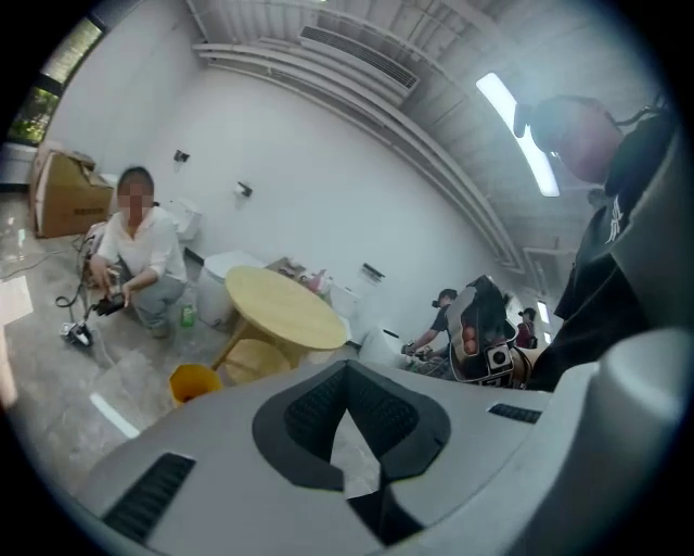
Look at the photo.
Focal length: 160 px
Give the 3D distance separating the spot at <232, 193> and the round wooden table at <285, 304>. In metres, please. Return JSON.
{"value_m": 1.70}

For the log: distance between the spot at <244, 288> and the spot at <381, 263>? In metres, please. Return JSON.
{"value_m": 1.66}

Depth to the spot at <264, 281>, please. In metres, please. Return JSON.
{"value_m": 0.72}

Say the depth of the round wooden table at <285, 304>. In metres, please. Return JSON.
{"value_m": 0.66}

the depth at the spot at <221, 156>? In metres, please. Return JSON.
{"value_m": 1.36}

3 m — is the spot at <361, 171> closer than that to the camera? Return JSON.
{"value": true}

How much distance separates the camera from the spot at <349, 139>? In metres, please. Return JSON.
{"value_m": 1.58}

